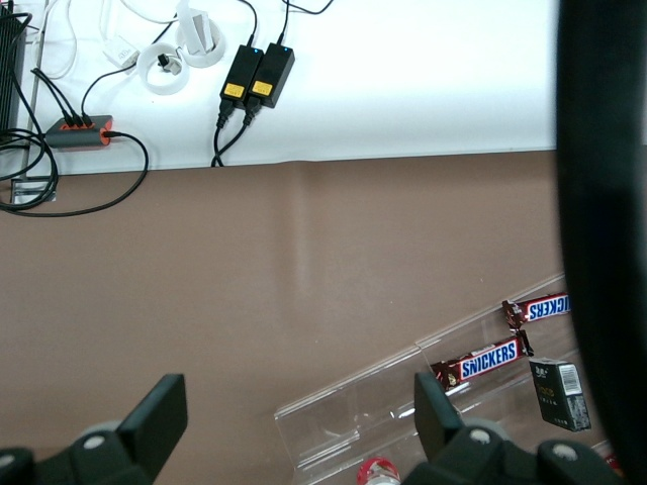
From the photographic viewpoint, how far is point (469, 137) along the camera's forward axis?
68.1cm

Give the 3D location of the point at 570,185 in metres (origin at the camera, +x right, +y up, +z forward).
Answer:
(0.340, 0.076, 0.569)

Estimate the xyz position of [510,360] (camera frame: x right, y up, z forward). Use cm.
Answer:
(23.4, -15.7, 52.4)

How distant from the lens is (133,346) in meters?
0.580

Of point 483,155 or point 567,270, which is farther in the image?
point 483,155

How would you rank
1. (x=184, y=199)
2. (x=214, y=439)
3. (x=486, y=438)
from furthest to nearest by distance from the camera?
(x=184, y=199) → (x=214, y=439) → (x=486, y=438)

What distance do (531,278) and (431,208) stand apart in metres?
0.179

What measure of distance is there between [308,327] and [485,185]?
0.367 m

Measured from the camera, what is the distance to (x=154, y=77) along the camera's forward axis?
0.677m

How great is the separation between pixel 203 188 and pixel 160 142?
0.108 metres

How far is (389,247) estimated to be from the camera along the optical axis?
620 millimetres

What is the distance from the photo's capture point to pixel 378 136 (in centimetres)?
68.0

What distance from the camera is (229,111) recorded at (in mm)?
646

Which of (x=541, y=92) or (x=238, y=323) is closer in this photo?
(x=238, y=323)

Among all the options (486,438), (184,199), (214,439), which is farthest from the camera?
(184,199)

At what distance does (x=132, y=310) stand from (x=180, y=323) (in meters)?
0.075

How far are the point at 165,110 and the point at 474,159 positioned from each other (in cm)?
52.6

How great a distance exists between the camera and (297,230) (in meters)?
0.627

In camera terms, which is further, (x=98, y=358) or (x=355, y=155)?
(x=355, y=155)

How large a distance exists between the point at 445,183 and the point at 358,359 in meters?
0.317

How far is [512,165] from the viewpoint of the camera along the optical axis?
2.202ft

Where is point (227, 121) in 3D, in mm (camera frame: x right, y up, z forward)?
(-167, 193, 658)

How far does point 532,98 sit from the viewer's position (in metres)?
0.675
